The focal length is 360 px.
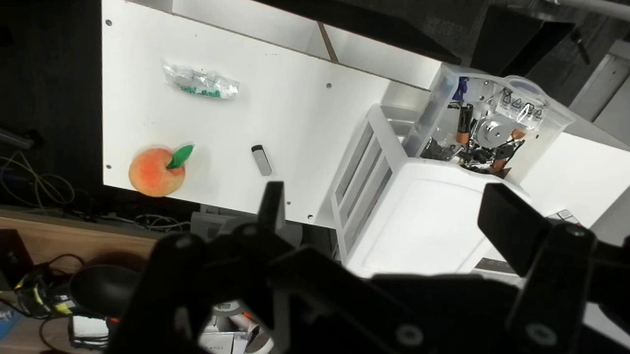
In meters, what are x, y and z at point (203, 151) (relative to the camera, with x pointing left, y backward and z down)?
(0.179, -0.571, -0.043)

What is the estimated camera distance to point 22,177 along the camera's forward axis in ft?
4.762

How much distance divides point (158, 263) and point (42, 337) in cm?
106.8

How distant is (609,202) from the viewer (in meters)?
0.693

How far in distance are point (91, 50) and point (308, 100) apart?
1.061 meters

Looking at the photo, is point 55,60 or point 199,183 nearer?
point 199,183

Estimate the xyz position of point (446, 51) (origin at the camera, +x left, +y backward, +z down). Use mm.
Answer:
(-315, -878, -310)

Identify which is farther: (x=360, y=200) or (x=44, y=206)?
(x=44, y=206)

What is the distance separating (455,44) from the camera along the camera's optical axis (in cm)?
129.4

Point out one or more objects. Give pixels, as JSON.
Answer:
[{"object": "clear packet", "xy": [519, 108]}]

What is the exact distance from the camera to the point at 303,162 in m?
0.594

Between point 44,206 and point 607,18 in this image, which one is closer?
point 607,18

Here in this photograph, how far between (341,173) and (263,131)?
0.151 meters

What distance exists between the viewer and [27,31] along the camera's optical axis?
117.6cm

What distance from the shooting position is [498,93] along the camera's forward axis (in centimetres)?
41.7

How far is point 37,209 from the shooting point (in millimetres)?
1522

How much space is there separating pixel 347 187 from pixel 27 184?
150.6 cm

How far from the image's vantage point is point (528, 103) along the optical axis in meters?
0.426
